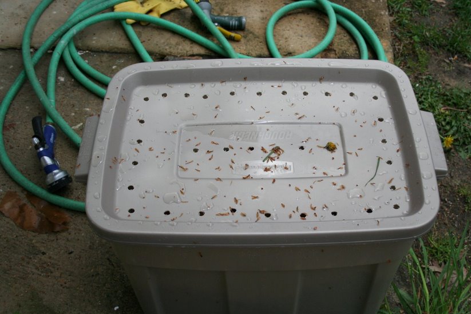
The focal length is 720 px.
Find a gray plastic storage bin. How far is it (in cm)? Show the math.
Location: (262, 187)
Endpoints: (87, 193), (436, 185)
Size in the image = √((436 - 87)² + (193 - 185)²) = 349 px
Real size ≈ 57.4 cm
Distance from the camera = focal length × real size / size in the image = 720 × 57.4 / 349 = 118.4 cm
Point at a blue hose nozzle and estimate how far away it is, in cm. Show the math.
Location: (48, 155)
Endpoints: (36, 116), (59, 189)
Size in the image = √((59 - 36)² + (189 - 116)²) = 77 px
Real size ≈ 16.3 cm
Distance from the camera = focal length × real size / size in the image = 720 × 16.3 / 77 = 152.4 cm
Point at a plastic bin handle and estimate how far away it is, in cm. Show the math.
Location: (435, 144)
Endpoints: (426, 111), (443, 178)
Size in the image = √((443 - 426)² + (178 - 111)²) = 69 px
Real size ≈ 11.3 cm
Distance from the camera = focal length × real size / size in the image = 720 × 11.3 / 69 = 117.9 cm
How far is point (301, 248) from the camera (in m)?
1.107
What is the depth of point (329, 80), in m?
1.284
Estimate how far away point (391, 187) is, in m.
1.157
